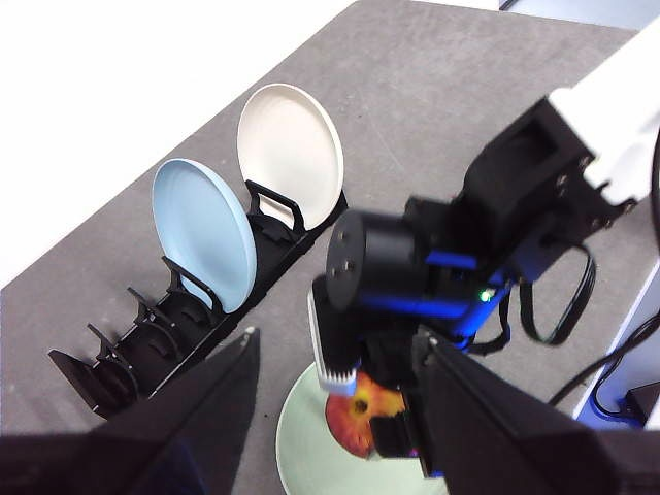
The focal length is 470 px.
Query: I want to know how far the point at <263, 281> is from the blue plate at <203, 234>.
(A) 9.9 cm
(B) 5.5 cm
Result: (A)
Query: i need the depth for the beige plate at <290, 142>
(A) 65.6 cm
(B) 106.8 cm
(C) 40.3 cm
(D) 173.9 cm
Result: (A)
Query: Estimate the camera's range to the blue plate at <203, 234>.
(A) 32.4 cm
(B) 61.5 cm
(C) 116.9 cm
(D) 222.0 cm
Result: (B)
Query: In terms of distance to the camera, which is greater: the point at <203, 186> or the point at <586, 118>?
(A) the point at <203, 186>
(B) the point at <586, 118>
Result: (A)
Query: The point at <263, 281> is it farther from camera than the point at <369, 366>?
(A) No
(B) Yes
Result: (B)
